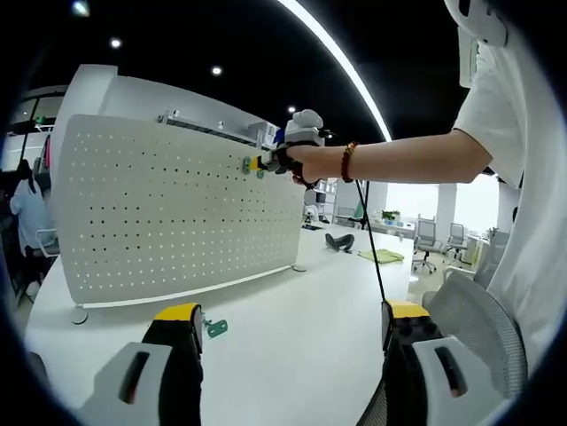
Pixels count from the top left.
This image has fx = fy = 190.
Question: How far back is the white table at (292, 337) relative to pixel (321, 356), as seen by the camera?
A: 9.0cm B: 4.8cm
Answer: B: 4.8cm

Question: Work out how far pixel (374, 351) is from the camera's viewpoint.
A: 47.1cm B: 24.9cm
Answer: B: 24.9cm

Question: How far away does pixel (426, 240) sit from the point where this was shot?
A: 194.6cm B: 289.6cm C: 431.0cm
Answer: B: 289.6cm

